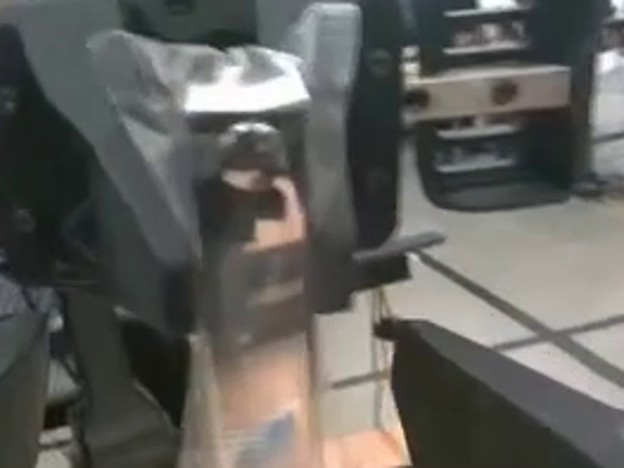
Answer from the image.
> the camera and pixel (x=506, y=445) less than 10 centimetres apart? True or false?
true
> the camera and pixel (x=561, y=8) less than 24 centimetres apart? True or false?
true
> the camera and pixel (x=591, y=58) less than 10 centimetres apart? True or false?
false
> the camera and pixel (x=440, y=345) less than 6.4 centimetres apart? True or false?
false
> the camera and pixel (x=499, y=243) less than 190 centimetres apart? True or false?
false
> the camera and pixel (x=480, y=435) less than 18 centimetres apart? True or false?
true
